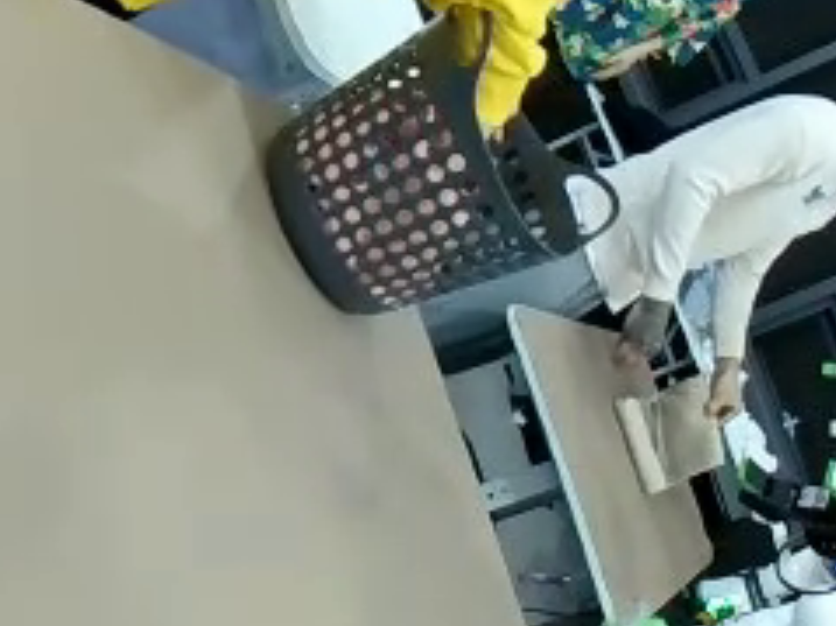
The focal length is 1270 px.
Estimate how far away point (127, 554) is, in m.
0.703
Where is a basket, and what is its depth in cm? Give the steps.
Location: (400, 204)
Edges: (356, 79), (491, 279)
Span in pixels = sqrt((491 - 356)^2 + (279 - 79)^2) = 241 px
True span ≈ 20.6 cm
Distance from the camera = focal length * true span / span in pixels = 1270 * 20.6 / 241 = 108.6 cm
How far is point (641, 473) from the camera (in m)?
2.409
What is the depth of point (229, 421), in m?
0.862
